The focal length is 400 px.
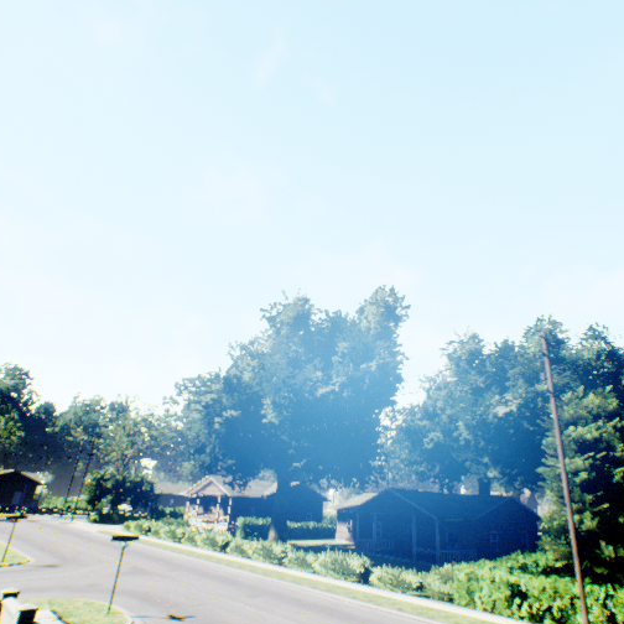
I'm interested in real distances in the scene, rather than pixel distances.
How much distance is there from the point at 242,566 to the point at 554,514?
806 inches

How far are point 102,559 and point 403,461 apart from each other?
4475 centimetres

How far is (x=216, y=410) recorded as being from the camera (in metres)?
34.2

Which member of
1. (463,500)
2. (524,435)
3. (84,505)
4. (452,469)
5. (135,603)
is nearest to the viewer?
(135,603)

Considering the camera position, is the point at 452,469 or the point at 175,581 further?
the point at 452,469

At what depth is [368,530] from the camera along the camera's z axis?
4214cm

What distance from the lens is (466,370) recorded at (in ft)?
176

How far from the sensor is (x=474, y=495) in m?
37.6

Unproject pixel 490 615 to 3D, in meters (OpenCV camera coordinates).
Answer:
(7.57, 12.96, 15.09)

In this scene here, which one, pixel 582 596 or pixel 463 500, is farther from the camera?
pixel 463 500

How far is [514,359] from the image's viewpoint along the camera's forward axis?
148 ft

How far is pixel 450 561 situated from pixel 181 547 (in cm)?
2193

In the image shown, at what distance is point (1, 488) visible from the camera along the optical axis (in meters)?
73.5

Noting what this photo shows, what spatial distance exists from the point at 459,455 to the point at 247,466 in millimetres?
25836

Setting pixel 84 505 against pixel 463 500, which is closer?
pixel 463 500

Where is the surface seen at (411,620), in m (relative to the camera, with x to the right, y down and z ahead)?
(3.97, 12.38, 14.40)

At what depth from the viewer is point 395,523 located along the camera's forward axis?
39.3 metres

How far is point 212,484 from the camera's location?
4954 centimetres

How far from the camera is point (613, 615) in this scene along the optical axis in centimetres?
1318

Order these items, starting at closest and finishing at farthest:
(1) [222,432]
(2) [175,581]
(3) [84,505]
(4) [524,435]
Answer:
(2) [175,581]
(1) [222,432]
(4) [524,435]
(3) [84,505]

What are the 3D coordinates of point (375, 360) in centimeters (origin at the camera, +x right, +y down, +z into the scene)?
(531, 433, 3180)

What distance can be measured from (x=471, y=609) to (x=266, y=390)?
18.4 meters

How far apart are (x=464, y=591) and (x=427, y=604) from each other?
1812mm
